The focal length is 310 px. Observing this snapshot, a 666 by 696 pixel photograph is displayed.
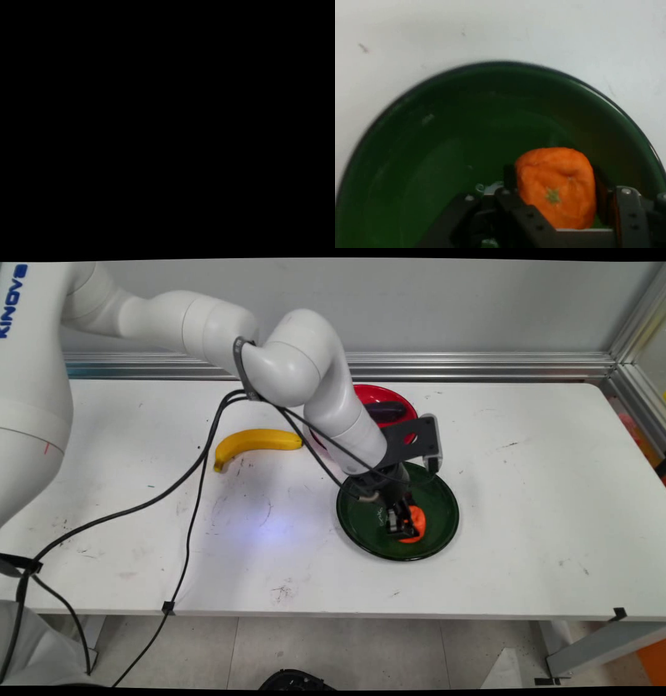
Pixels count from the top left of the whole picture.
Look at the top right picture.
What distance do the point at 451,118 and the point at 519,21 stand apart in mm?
98

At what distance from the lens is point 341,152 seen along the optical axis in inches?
9.71

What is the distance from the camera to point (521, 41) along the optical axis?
0.256 meters

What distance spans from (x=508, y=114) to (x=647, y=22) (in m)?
0.134

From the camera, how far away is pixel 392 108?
21.8cm

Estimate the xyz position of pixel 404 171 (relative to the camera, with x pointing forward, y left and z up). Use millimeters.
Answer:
(236, 72, -36)

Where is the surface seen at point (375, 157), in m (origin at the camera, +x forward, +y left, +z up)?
(0.222, 0.088, -0.024)

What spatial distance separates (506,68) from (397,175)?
11.3 cm

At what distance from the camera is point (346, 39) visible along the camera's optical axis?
26.3cm

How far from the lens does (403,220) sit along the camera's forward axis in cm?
23.4

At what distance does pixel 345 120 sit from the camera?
25.1 centimetres

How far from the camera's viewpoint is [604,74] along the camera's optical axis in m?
0.248

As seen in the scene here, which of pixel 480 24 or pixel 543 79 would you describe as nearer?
pixel 543 79

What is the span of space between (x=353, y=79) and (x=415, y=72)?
51 millimetres

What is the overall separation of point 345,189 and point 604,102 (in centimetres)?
18.6

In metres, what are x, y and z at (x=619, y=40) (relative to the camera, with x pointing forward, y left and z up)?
(0.252, -0.095, 0.067)

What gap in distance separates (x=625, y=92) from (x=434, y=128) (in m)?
0.150

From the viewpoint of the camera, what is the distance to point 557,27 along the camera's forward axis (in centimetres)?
25.7

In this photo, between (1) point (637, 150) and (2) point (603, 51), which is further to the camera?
(2) point (603, 51)

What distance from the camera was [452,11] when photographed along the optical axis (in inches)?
10.35
